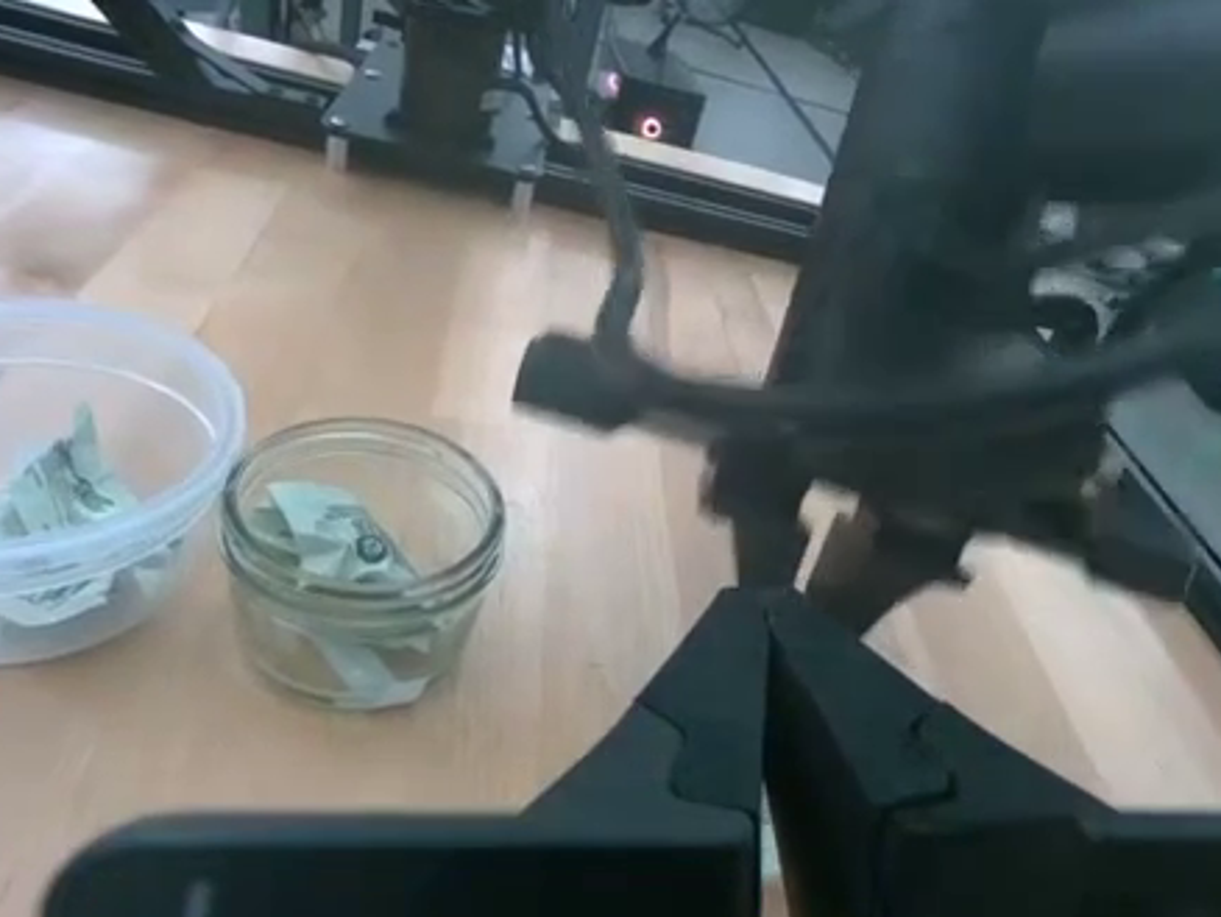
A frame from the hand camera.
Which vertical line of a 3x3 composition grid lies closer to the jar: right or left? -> Left.
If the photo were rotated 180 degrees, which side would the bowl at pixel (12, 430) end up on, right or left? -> Right.
